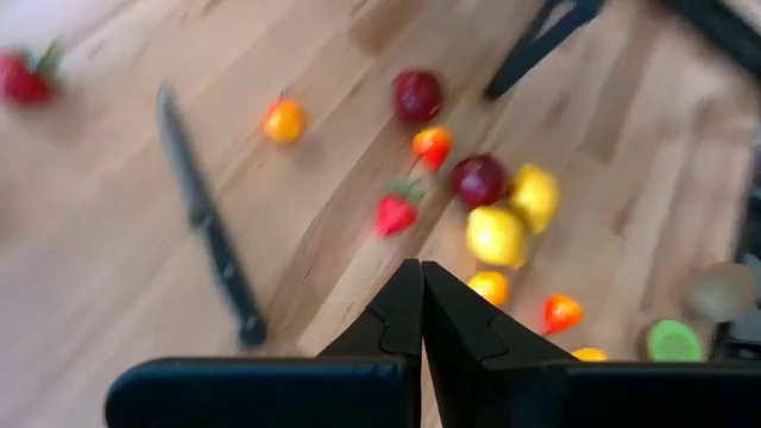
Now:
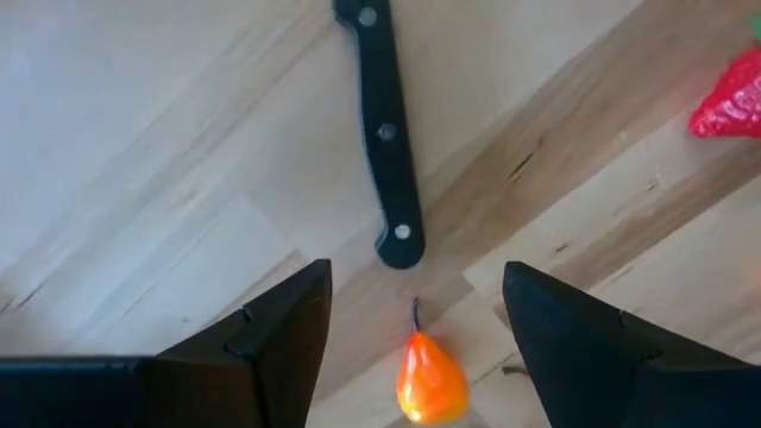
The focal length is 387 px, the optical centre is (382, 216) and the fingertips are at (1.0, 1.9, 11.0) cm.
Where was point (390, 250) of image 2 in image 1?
[248, 335]
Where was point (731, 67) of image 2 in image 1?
[381, 204]
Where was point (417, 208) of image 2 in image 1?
[258, 307]
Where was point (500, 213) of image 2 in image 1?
[306, 301]
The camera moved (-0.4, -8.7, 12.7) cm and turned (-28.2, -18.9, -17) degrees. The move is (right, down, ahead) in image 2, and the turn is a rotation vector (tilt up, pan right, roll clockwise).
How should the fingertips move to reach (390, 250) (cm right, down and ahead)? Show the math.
Same point in image 1: (248, 335)
Lens distortion: small
Corrected for the turn = (248, 335) rotated by (28.2, 18.9, 17) degrees = (383, 117)
Parallax in y = 117 − 250 = -133 px
Pixels from centre = 117 − 216 = -99 px
Depth = (focal length × move down − pixels from centre × move ahead) ÷ parallax = (387 × (-8.7) − (-99) × 12.7) ÷ (-133) = (-3366.9 − (-1257.3)) ÷ (-133) = -2109.6 ÷ (-133) = 15.9 cm
Right of the camera = (x − centre x) × depth ÷ focal length = (390 − 382) × 15.9 ÷ 387 = 0.3 cm
Down from the camera = (y − centre y) × depth ÷ focal length = (250 − 216) × 15.9 ÷ 387 = 1.4 cm
Offset = (right, down, depth) − fingertips = (0.3, 1.4, 15.9) − (1.0, 1.9, 11.0) = (-0.7, -0.5, 4.9) cm
Between the fingers? no
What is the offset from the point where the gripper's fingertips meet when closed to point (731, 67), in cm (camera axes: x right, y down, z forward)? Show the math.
Same point in image 1: (381, 204)
Lens distortion: small
Corrected for the turn = (381, 204) rotated by (28.2, 18.9, 17) degrees = (562, 9)
Parallax in x = 562 − 731 = -169 px
Pixels from centre = 562 − 382 = 180 px
Depth = (focal length × move right − pixels from centre × move ahead) ÷ parallax = (387 × (-0.4) − 180 × 12.7) ÷ (-169) = (-154.8 − 2286) ÷ (-169) = -2440.8 ÷ (-169) = 14.4 cm
Right of the camera ≈ 13.2 cm
Down from the camera ≈ -5.7 cm
Offset = (right, down, depth) − fingertips = (13.2, -5.7, 14.4) − (1.0, 1.9, 11.0) = (12.2, -7.6, 3.4) cm
Between the fingers? no
